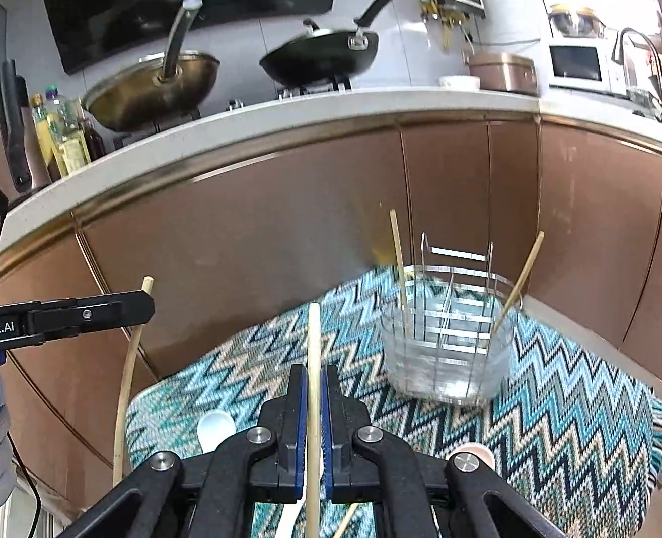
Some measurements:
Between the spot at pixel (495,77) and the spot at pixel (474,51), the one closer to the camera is the spot at pixel (495,77).
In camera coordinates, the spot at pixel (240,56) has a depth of 81.2 centimeters.
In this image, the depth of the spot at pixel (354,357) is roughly 41.1 centimeters.
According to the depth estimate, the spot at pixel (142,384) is 45.5 centimeters from the camera.
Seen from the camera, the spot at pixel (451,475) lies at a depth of 5.9 centimeters.
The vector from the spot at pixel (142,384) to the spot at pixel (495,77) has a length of 155.5 centimeters.
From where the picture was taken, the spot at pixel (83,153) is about 53.5 centimeters away.
